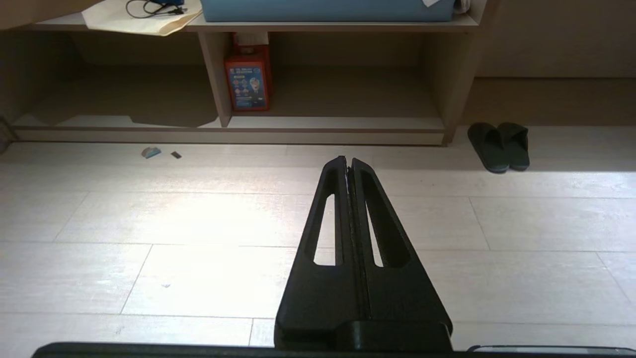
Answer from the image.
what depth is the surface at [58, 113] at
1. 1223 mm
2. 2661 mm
1.
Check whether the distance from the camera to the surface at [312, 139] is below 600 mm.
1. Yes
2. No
2.
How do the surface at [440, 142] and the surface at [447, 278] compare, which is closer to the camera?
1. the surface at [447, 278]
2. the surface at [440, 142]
1.
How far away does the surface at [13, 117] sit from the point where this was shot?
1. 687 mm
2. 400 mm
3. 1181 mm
3.
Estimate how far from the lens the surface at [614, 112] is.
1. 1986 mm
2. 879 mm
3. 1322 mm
3.
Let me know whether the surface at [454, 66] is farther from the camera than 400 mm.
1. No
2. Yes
2.
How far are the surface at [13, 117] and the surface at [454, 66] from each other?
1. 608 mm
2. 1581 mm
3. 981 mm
2.
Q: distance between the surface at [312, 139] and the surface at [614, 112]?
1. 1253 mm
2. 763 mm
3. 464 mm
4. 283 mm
1.
